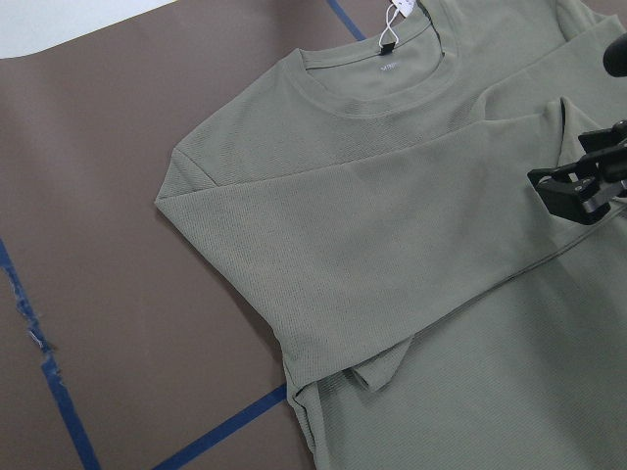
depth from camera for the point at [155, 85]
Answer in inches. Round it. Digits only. 17
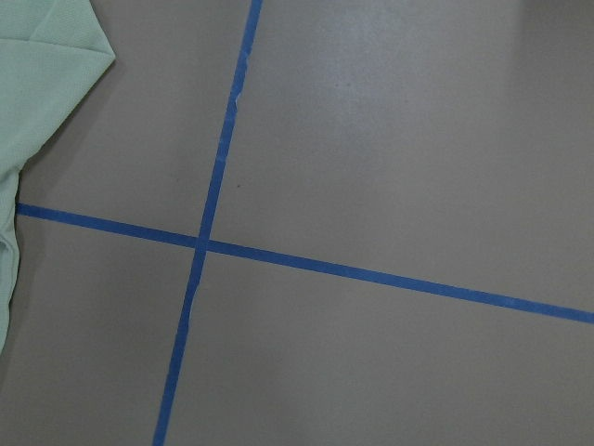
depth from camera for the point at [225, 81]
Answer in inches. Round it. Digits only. 16
